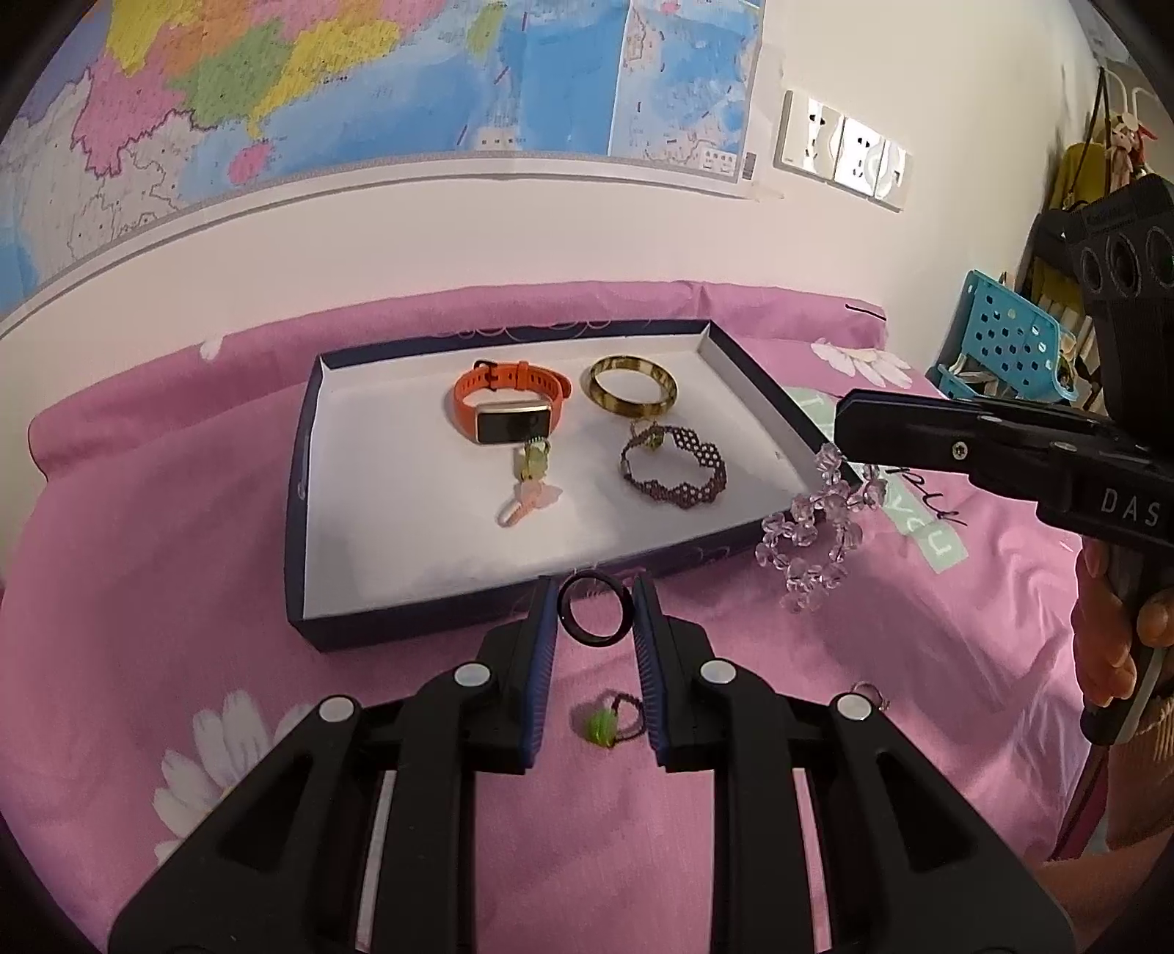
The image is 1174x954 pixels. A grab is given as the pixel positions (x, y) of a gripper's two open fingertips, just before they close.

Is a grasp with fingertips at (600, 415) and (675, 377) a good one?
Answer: Yes

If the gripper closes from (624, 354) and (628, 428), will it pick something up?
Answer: No

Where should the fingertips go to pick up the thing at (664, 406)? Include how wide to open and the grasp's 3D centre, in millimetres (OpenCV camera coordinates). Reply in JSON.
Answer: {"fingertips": [[575, 374], [690, 403]], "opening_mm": 82, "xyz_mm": [28, -58, 305]}

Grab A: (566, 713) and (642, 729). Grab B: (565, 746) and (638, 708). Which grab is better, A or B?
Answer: A

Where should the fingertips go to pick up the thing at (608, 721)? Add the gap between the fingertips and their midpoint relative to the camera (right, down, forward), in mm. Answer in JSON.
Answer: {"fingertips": [[561, 713], [645, 728]], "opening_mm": 33, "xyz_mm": [5, 94, 153]}

